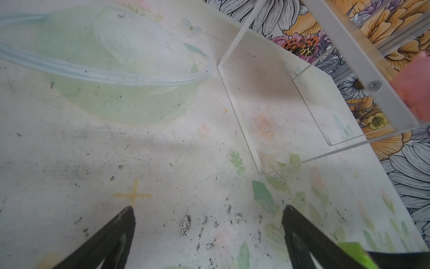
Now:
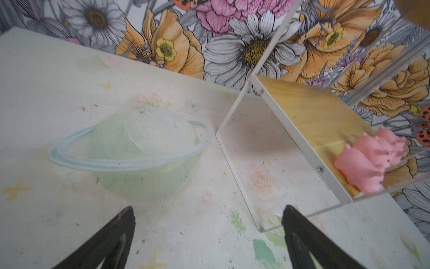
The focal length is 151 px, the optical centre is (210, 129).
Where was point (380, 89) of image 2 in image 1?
[399, 50]
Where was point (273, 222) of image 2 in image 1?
[274, 167]
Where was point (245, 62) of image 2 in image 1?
out of view
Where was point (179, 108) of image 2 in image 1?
[173, 25]
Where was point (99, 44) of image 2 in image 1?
out of view
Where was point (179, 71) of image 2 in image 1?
out of view
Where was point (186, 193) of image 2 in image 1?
[178, 123]
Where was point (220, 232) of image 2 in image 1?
[218, 170]
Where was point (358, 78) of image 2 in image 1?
[380, 33]
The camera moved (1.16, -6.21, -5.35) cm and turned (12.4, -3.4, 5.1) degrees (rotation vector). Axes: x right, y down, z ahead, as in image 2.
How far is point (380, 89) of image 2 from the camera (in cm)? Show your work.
In image 1: (399, 50)
Lens distortion: small, but non-square pixels can throw off triangulation
Estimated depth ~ 64.3 cm
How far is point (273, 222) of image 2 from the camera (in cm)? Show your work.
In image 1: (274, 167)
Lens distortion: small, but non-square pixels can throw off triangulation
Estimated depth ~ 28.7 cm
